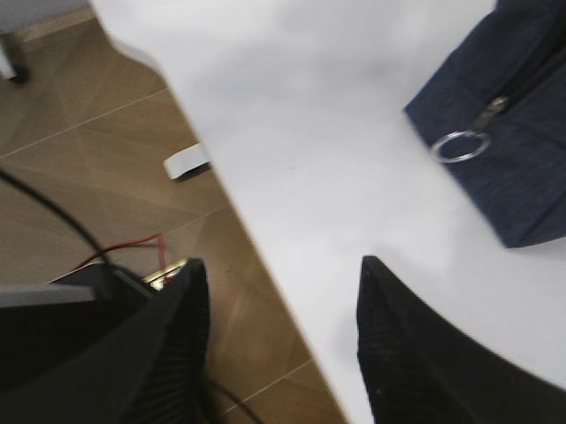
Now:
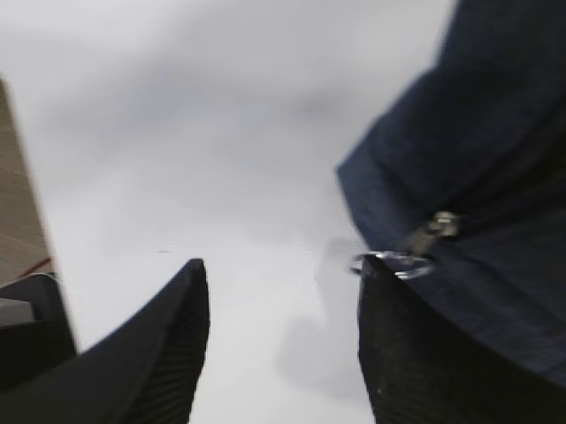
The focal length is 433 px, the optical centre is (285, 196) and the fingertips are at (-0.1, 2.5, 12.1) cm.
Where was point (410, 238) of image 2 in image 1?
[476, 120]
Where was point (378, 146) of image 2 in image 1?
[455, 65]
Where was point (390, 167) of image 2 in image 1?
[465, 77]
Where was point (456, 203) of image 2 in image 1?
[506, 89]
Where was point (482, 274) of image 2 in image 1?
[522, 131]
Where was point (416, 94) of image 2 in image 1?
[482, 27]
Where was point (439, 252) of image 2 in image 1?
[494, 125]
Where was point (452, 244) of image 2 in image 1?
[503, 115]
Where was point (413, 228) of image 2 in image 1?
[476, 115]
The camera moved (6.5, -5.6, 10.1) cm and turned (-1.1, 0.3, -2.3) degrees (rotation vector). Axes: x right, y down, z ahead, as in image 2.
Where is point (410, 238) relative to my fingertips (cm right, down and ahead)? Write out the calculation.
Same point in image 1: (476, 120)
Lens distortion: small
Without the rotation = (476, 120) rotated by (1.1, -0.3, 2.3) degrees = (477, 119)
Shift in y = 119 − 238 = -119 px
Pixels from centre = 119 − 196 = -77 px
Depth = (focal length × move down − pixels from centre × move ahead) / shift = (433 × (-5.6) − (-77) × 10.1) / (-119) = (-2424.8 − (-777.7)) / (-119) = -1647.1 / (-119) = 13.8 cm
Right of the camera = (x − centre x) × depth / focal length = (410 − 285) × 13.8 / 433 = 4.0 cm
Down from the camera = (y − centre y) × depth / focal length = (238 − 196) × 13.8 / 433 = 1.3 cm
Offset = (right, down, depth) − fingertips = (4.0, 1.3, 13.8) − (-0.1, 2.5, 12.1) = (4.1, -1.2, 1.7) cm
Would closing now pinch that exact spot? no
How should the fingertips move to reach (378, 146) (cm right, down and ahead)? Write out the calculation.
Same point in image 1: (455, 65)
Lens distortion: small
Without the rotation = (455, 65) rotated by (1.1, -0.3, 2.3) degrees = (459, 63)
Shift in y = 63 − 146 = -83 px
Pixels from centre = 63 − 196 = -133 px
Depth = (focal length × move down − pixels from centre × move ahead) / shift = (433 × (-5.6) − (-133) × 10.1) / (-83) = (-2424.8 − (-1343.3)) / (-83) = -1081.5 / (-83) = 13.0 cm
Right of the camera = (x − centre x) × depth / focal length = (378 − 285) × 13.0 / 433 = 2.8 cm
Down from the camera = (y − centre y) × depth / focal length = (146 − 196) × 13.0 / 433 = -1.5 cm
Offset = (right, down, depth) − fingertips = (2.8, -1.5, 13.0) − (-0.1, 2.5, 12.1) = (2.9, -4.0, 0.9) cm
Would closing now pinch that exact spot? no
